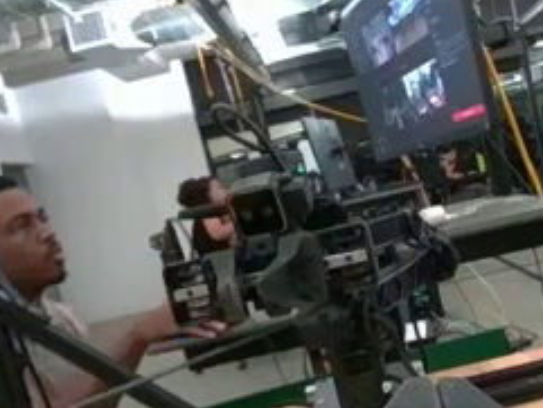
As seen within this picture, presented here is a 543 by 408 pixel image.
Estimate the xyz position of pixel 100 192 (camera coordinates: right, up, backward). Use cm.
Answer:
(-115.0, 6.3, -523.4)

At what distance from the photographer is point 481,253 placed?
1227mm

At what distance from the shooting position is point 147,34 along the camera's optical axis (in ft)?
17.184

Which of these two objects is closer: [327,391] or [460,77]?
[327,391]

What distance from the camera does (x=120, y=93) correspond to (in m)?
5.246

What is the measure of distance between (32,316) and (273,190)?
29.3 centimetres

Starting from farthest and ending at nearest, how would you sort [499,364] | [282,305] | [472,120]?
[472,120] > [499,364] > [282,305]

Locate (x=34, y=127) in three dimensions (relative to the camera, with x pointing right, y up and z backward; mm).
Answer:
(-1588, 505, -5312)

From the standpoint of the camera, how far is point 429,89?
1308 millimetres

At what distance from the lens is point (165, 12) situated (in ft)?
16.985

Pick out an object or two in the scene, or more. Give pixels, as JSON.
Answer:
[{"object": "person", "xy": [30, 298]}]

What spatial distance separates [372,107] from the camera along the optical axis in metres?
1.620

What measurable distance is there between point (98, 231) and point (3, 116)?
3.242 feet

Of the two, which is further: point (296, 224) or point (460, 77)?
point (460, 77)

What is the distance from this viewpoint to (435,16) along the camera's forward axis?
122.0cm

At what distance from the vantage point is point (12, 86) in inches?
211.32

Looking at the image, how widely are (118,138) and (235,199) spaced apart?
471.5cm

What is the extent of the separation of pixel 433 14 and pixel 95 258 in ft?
14.098
